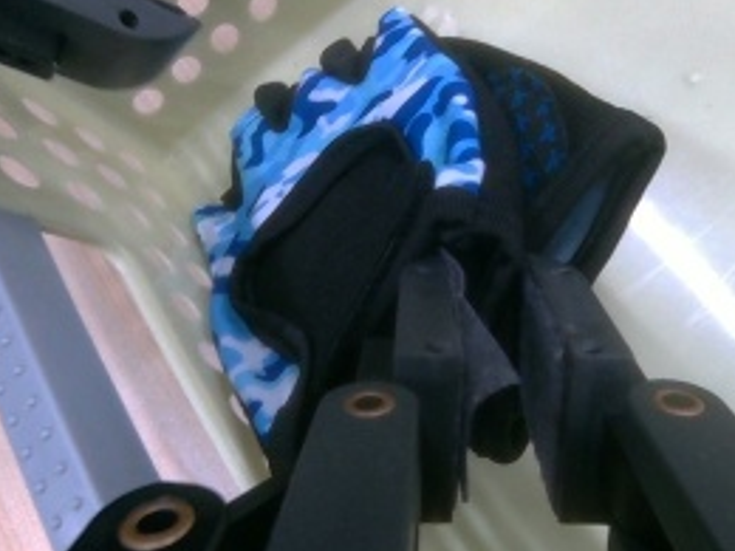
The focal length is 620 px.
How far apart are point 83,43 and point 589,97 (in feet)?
0.285

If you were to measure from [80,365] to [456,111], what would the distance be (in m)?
0.078

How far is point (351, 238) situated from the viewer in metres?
0.099

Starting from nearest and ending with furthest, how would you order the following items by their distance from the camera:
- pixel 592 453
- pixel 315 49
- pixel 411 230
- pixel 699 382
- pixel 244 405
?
1. pixel 592 453
2. pixel 411 230
3. pixel 244 405
4. pixel 699 382
5. pixel 315 49

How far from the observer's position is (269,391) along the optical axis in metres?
0.107

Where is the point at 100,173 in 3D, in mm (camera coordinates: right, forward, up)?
(-70, 168, 27)

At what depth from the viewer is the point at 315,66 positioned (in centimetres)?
20.1

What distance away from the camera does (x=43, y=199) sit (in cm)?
13.7

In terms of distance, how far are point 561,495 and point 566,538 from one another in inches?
3.38

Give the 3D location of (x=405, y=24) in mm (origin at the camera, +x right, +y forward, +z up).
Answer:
(10, 160, 66)

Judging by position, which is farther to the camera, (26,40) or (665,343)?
(665,343)

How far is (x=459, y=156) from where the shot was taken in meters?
0.098

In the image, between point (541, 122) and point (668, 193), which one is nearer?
point (541, 122)

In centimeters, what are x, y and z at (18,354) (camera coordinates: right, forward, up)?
(-5.6, 10.5, -1.3)

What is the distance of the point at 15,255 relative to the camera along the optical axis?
0.384 ft

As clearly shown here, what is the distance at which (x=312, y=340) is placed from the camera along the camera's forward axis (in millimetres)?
97

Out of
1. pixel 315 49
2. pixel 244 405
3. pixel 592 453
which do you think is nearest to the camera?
pixel 592 453

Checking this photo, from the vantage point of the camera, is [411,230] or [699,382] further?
[699,382]

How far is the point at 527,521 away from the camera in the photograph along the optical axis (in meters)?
0.147

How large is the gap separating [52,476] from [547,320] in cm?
7.6

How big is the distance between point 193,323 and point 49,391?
0.043 m

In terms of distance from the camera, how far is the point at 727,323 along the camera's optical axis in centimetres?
14.2

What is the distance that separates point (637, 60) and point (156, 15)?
12.8cm
